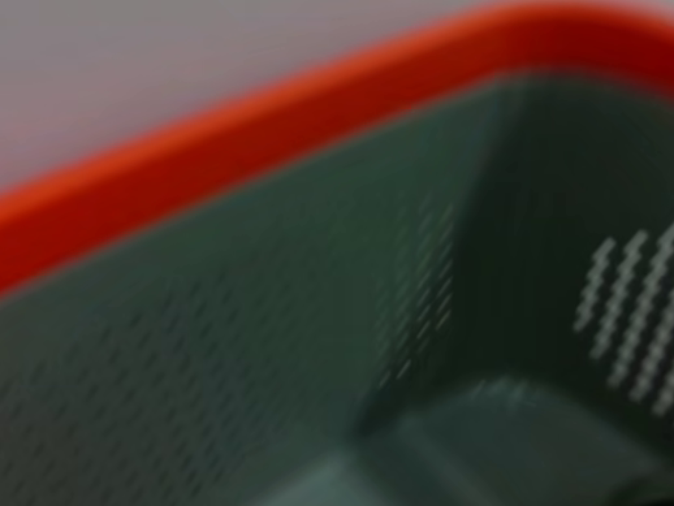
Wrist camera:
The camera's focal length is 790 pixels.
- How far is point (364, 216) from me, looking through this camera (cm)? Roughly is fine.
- 27 cm.
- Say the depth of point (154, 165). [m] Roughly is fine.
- 0.21 m.
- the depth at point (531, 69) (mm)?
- 267 mm.
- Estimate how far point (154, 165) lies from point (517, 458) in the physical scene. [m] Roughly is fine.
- 0.22 m.
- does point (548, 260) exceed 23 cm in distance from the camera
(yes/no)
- Yes.
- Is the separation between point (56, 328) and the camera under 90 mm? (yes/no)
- No.
